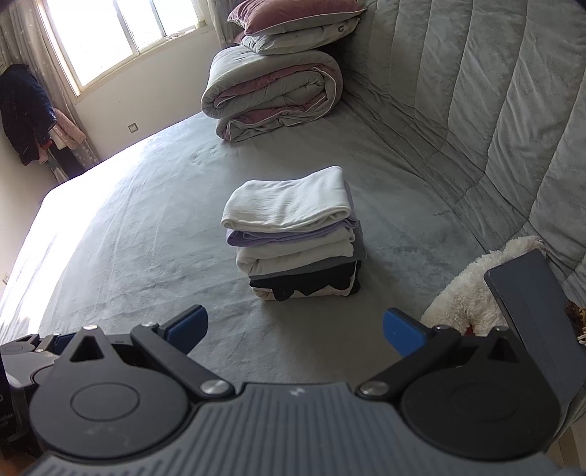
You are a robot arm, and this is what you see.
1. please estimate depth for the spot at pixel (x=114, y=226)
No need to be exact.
75 centimetres from the camera.
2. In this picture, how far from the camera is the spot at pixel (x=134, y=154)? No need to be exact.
Approximately 115 centimetres.
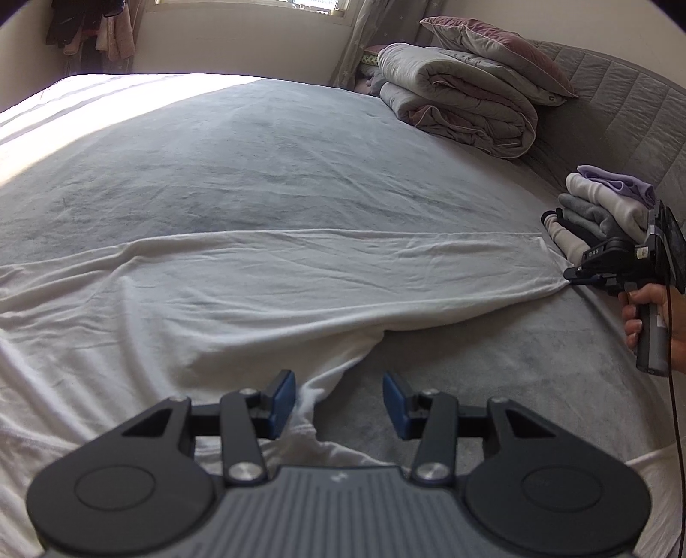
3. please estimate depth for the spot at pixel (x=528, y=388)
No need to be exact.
21 centimetres from the camera.
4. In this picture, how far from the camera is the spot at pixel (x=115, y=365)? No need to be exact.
Approximately 14 centimetres.
